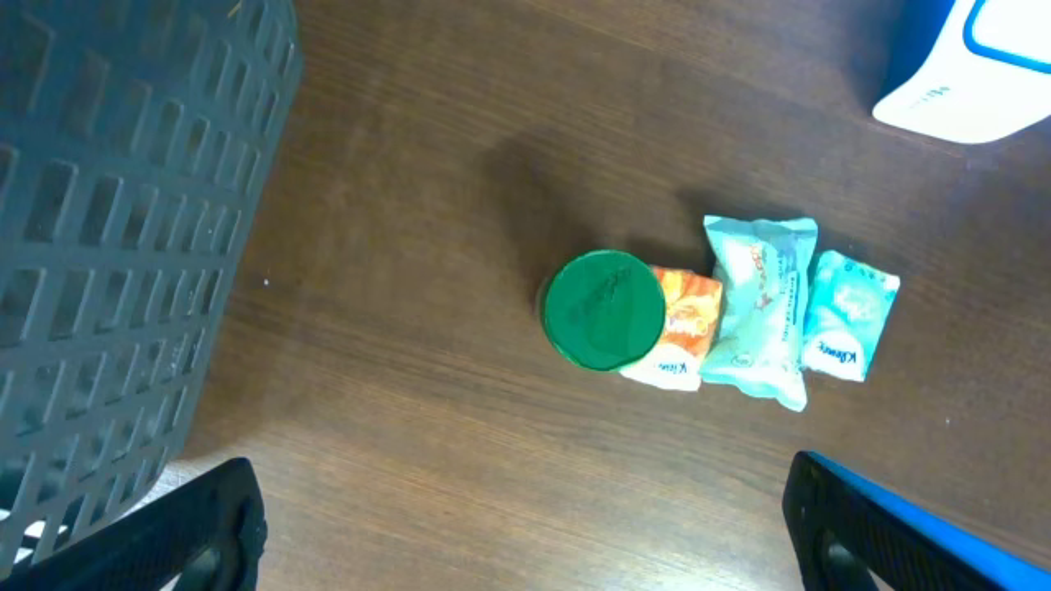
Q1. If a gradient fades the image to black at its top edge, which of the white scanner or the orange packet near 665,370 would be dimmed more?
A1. The white scanner

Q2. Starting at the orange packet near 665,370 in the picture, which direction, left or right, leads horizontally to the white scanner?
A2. Right

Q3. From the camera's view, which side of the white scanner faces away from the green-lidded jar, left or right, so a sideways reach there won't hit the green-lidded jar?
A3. Right

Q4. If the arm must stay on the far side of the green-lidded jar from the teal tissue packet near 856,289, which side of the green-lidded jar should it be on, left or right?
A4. Left

